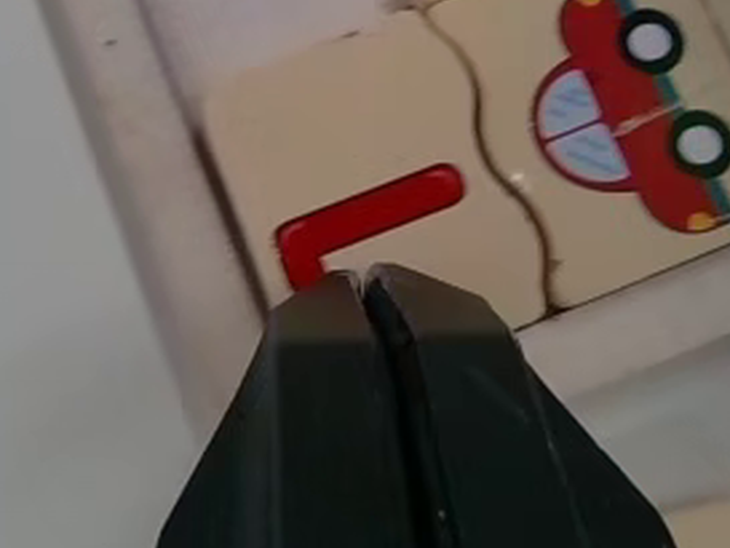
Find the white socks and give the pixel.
I don't see the white socks anywhere in the frame.
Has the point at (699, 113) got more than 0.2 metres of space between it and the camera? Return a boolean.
false
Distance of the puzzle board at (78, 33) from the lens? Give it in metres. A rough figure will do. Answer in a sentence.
Its depth is about 0.12 metres.
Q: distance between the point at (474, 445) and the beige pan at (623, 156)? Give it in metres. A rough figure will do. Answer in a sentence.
There isn't a beige pan in this view.
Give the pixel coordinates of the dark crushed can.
There isn't a dark crushed can in this view.
